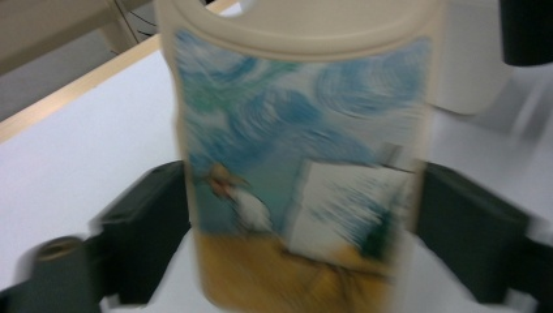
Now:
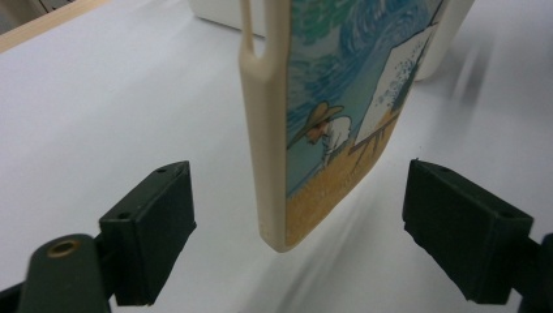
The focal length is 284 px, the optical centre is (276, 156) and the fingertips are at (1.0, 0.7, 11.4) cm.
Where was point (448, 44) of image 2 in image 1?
[507, 76]
